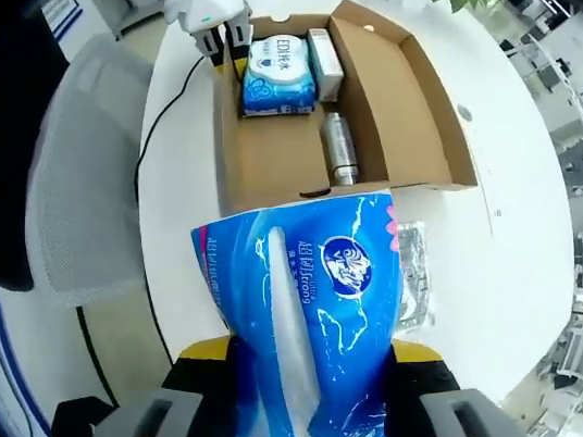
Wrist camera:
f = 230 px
Seen from the camera, the spot at pixel column 253, row 169 lies at a depth of 288 mm.
From the viewpoint of this photo, the spot at pixel column 451, row 155 is 263 mm away.
Going straight from the spot at pixel column 360, row 109 to the spot at pixel column 351, row 415 covers 276 mm.
The range from the camera to the spot at pixel column 474, row 211 is 297 mm.
Depth-wise, of the spot at pixel column 215, row 192 and the spot at pixel column 360, row 109, the nearer is the spot at pixel column 360, row 109.
Going straight from the spot at pixel column 451, row 155 to the spot at pixel column 305, row 353 covers 326 mm.
From the spot at pixel column 474, row 211 to the spot at pixel column 215, row 192 it is 405 mm.
The estimated depth of the spot at pixel column 305, row 353 from the camera is 76 mm.
